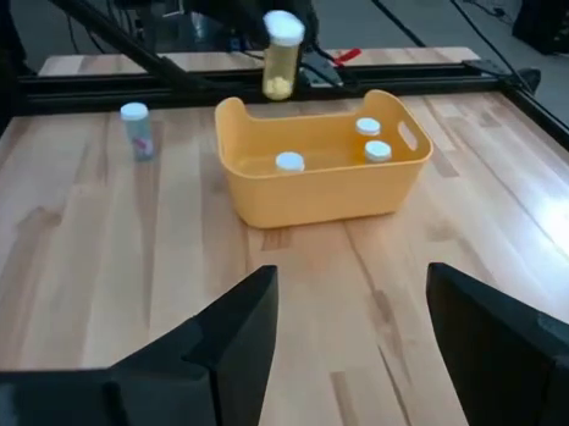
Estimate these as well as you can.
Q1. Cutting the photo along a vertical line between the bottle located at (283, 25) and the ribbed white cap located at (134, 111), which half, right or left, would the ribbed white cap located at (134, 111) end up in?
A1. Left.

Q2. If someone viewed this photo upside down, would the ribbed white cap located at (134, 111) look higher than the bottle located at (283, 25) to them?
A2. Yes.

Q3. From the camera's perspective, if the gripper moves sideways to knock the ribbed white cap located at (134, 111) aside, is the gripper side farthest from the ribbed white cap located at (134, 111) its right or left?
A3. Right.

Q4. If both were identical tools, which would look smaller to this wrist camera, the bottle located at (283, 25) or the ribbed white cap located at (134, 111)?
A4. The ribbed white cap.

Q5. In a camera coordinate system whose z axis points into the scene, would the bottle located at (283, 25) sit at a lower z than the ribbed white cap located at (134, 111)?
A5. Yes.

